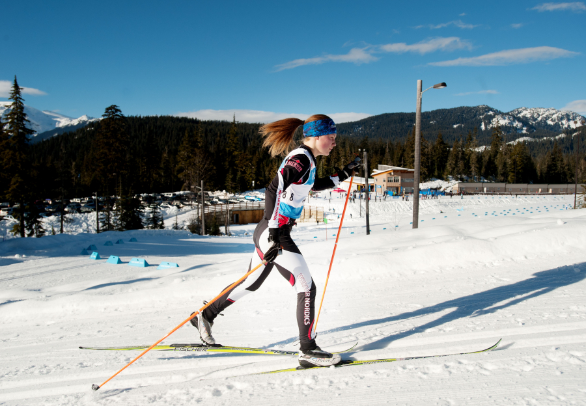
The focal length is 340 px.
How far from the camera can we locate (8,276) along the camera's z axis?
7.59 meters

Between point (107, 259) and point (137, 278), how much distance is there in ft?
10.1

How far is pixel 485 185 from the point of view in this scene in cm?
6322

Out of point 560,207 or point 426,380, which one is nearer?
point 426,380

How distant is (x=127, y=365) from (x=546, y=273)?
5942 mm

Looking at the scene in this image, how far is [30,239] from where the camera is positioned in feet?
35.3

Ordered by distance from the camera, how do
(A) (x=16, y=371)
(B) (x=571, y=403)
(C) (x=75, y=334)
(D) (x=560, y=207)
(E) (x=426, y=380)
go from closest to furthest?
(B) (x=571, y=403), (E) (x=426, y=380), (A) (x=16, y=371), (C) (x=75, y=334), (D) (x=560, y=207)

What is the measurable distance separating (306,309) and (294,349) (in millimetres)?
561

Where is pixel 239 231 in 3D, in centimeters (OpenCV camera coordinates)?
(-578, 308, 3747)

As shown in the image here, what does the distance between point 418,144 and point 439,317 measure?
9820 mm

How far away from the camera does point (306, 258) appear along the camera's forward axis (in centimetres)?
689

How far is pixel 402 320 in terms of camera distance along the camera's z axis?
12.9ft

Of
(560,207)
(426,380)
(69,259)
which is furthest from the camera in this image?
(560,207)

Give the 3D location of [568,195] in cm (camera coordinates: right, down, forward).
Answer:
(4258, -116, 5328)

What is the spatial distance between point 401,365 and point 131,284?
5.25 meters

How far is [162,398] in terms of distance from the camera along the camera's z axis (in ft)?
7.86

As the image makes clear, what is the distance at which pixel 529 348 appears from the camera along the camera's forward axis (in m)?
2.94

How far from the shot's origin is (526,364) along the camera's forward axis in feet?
8.61

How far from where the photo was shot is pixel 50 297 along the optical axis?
5469 millimetres

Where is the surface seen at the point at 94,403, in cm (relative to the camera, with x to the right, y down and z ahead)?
(-137, 138, 238)

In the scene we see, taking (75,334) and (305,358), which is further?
(75,334)

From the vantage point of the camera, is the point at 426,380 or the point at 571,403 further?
the point at 426,380

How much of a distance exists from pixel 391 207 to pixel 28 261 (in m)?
36.4
